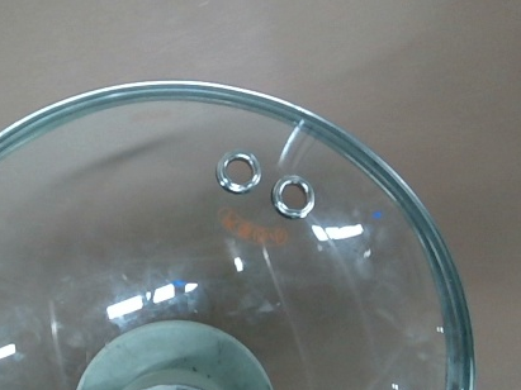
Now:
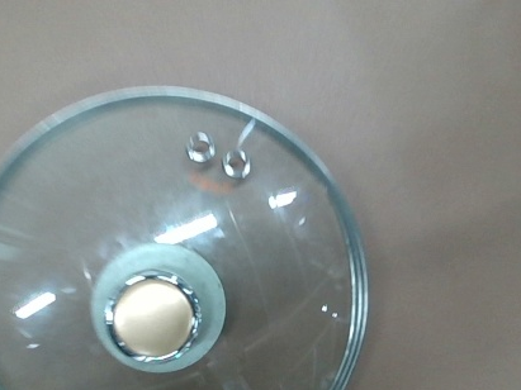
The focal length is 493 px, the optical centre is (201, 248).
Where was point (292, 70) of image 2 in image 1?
hidden
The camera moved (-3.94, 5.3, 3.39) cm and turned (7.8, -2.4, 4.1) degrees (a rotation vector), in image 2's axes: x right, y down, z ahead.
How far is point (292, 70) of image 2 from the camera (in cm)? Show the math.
In image 1: hidden, so can't triangulate
Estimated depth ≈ 28.2 cm
